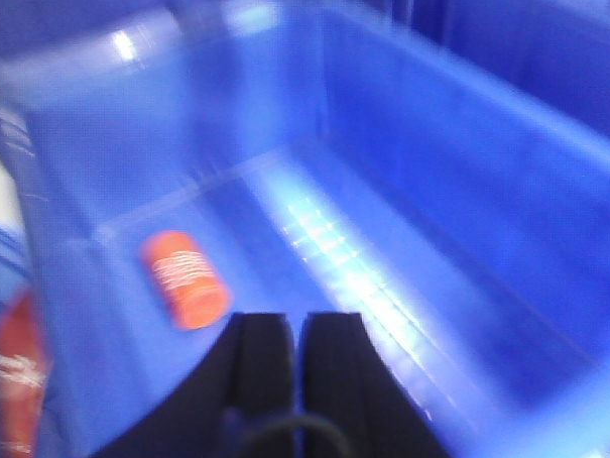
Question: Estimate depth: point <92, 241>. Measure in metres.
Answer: 0.501 m from the camera.

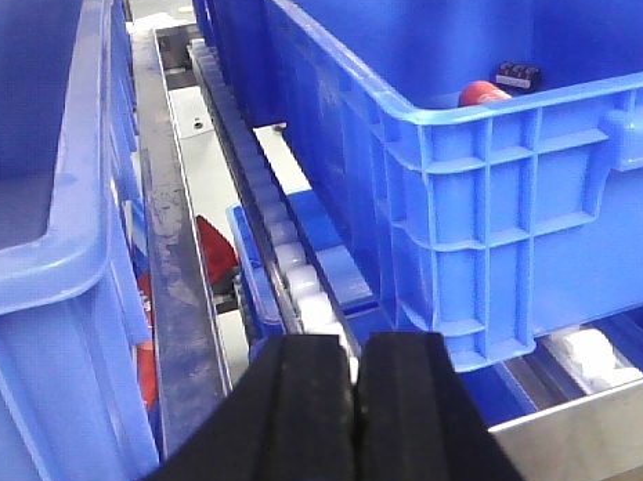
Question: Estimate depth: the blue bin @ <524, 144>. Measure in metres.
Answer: 0.339 m from the camera.

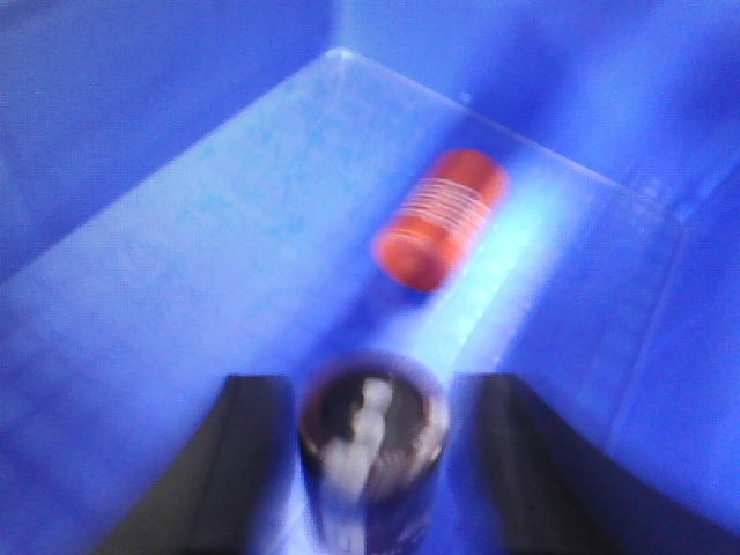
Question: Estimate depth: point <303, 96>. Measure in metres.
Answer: 0.425 m from the camera.

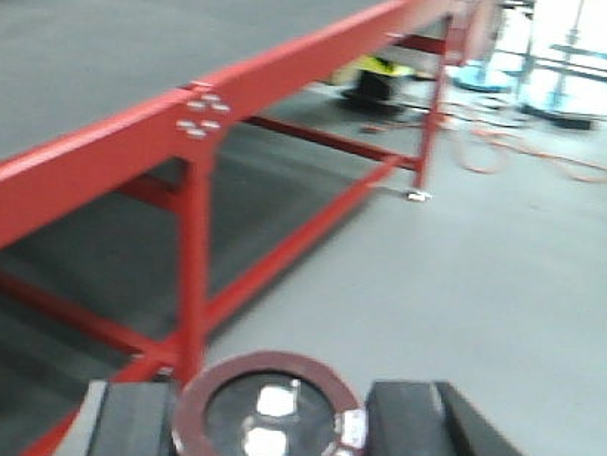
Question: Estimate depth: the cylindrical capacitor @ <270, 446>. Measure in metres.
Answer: 0.105 m from the camera.

